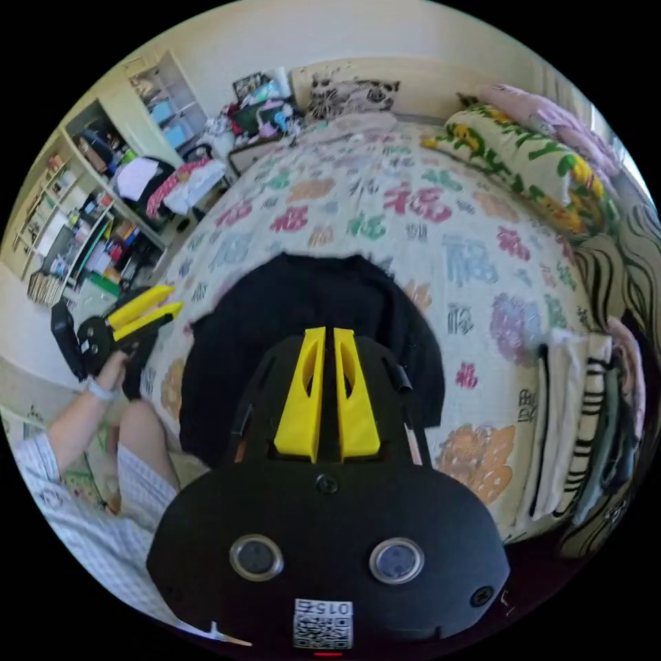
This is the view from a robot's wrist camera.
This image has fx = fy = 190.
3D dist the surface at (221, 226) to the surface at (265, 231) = 27 cm
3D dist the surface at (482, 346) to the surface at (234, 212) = 96 cm
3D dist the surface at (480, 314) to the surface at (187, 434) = 73 cm
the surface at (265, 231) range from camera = 56 cm
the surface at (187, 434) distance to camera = 36 cm
